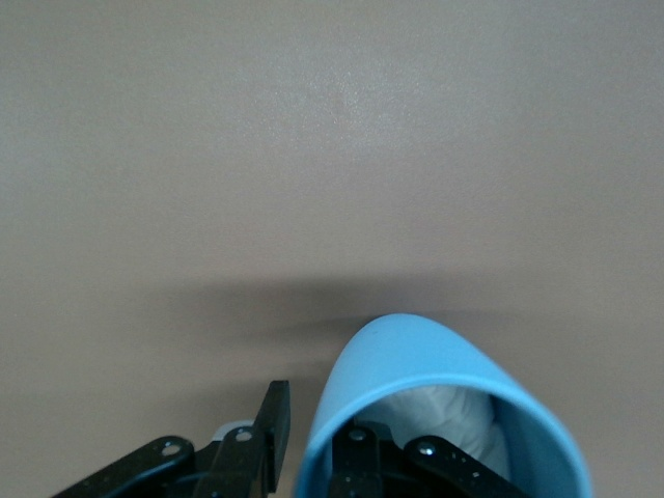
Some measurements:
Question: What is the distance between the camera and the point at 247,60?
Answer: about 7.4 in

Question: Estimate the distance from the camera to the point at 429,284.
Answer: about 7.9 in

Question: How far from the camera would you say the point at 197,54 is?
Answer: about 7.4 in

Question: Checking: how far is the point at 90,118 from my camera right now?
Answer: about 7.6 in

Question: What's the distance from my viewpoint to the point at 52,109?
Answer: about 7.5 in

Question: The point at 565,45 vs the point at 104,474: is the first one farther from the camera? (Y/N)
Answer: Y

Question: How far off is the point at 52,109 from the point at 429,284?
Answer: about 8.0 in

